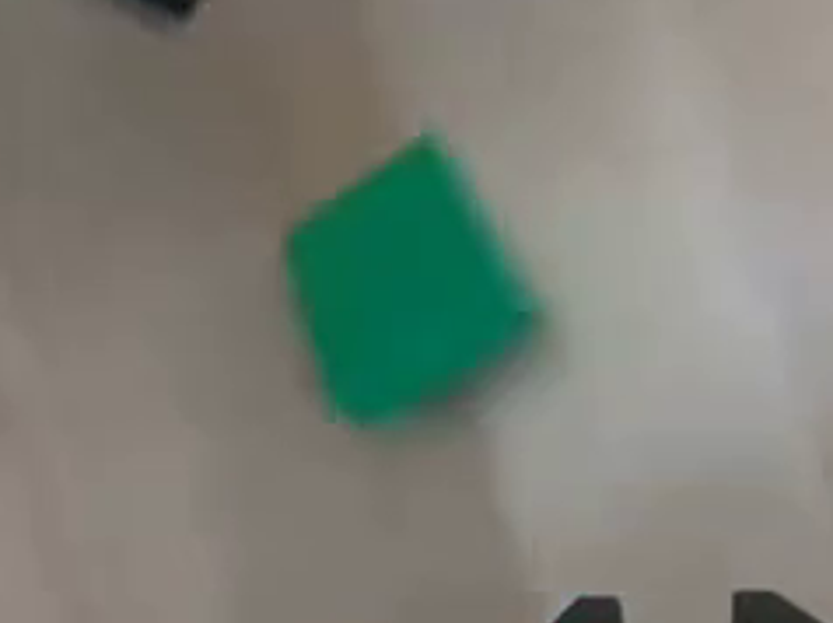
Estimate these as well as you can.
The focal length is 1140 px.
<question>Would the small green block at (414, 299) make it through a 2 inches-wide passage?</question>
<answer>yes</answer>
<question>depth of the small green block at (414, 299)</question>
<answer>6.3 inches</answer>
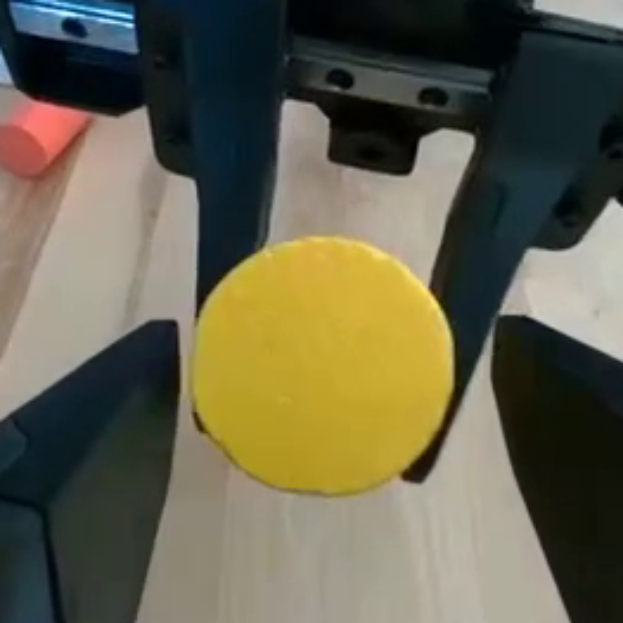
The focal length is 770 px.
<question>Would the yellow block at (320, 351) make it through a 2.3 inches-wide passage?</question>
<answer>yes</answer>
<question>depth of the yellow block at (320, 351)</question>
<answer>3.5 inches</answer>
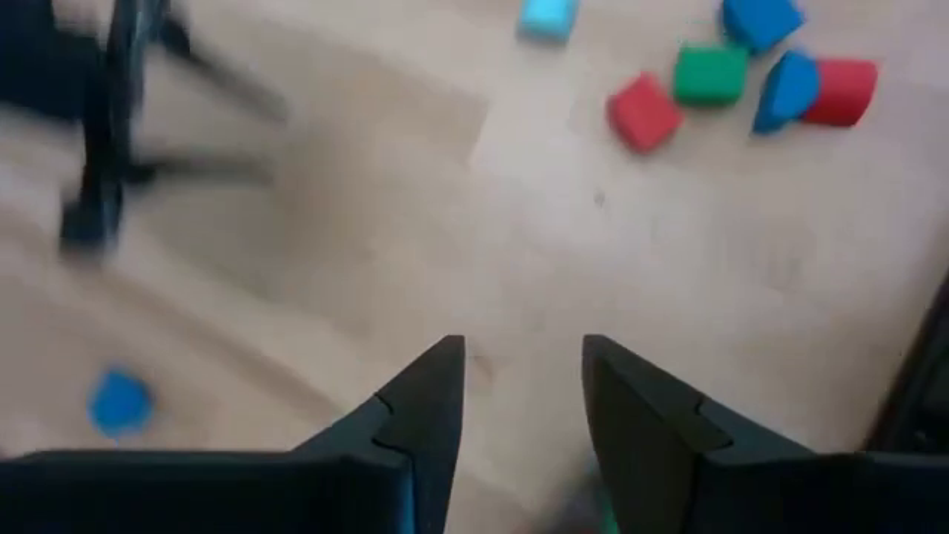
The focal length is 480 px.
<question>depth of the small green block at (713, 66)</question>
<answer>11.0 inches</answer>
